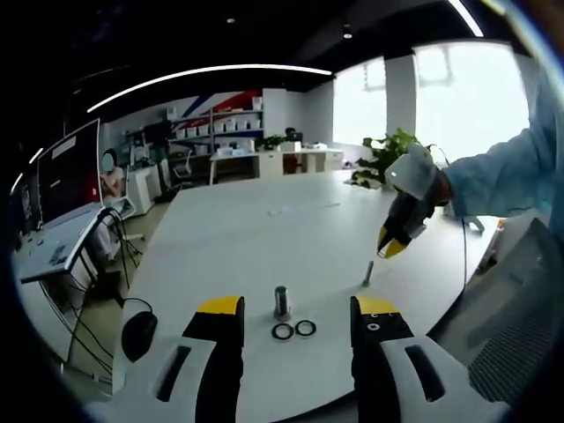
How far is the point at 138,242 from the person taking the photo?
1.830 meters

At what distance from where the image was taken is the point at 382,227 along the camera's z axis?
0.333 metres

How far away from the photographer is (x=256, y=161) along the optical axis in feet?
10.262

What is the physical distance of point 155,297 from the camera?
11.53 inches

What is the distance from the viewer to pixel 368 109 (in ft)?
9.508

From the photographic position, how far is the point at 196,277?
36.9cm

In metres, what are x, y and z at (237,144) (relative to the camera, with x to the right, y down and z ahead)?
(-1.583, -1.972, 4.725)

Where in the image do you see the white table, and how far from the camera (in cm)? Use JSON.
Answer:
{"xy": [247, 238], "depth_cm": 53.0}

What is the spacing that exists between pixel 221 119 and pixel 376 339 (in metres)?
5.592

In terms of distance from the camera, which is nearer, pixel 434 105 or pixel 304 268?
pixel 304 268

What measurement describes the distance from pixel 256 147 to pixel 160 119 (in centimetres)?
366.8

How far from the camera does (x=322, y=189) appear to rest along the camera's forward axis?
3.137 ft

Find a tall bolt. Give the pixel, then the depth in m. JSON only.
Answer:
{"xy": [282, 302], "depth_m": 0.270}

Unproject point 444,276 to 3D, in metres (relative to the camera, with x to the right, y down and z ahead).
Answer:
(0.368, 0.149, 0.330)

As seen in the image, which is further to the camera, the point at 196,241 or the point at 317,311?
the point at 196,241

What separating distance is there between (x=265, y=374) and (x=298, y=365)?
4.9cm

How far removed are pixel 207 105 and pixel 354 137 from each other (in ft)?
13.895

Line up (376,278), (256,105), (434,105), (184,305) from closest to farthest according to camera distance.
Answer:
1. (184,305)
2. (376,278)
3. (434,105)
4. (256,105)

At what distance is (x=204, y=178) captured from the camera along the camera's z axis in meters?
4.224
